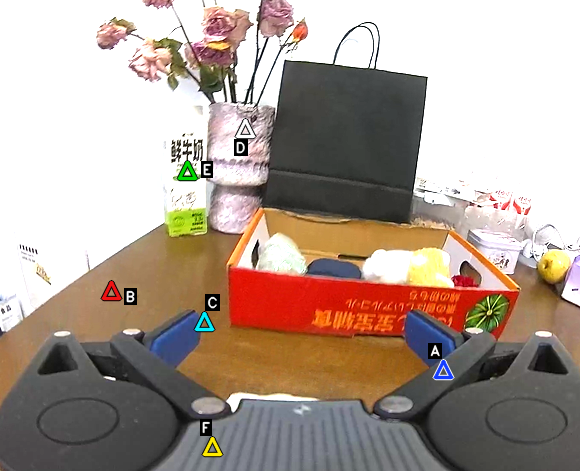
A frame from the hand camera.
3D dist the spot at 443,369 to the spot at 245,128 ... 52 centimeters
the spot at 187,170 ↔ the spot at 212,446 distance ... 53 centimeters
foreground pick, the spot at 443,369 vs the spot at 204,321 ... The spot at 443,369
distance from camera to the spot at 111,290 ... 36 centimeters
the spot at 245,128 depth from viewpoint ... 53 centimeters
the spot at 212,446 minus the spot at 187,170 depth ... -48 centimeters
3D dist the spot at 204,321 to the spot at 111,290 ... 14 centimeters
